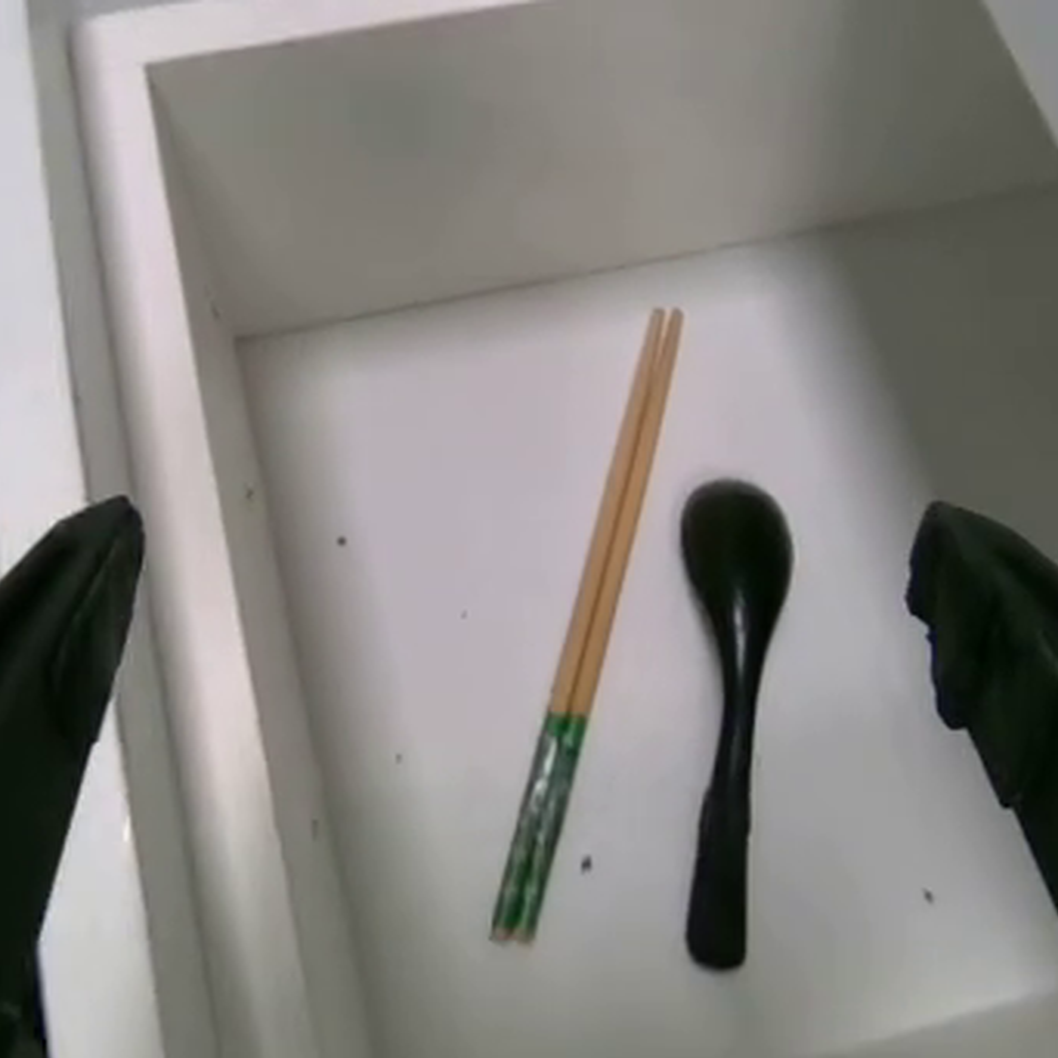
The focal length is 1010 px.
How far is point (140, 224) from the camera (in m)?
0.239
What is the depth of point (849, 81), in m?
0.310
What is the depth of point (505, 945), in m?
0.313
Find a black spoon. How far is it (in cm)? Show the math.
Position in the image: (731, 524)
Edge pixels: (736, 480), (744, 957)
Apparent size = sqrt((744 - 736)**2 + (957 - 480)**2) = 477 px
True size ~ 15.0 cm
Depth = focal length * true size / apparent size = 1010 * 15.0 / 477 = 31.8 cm
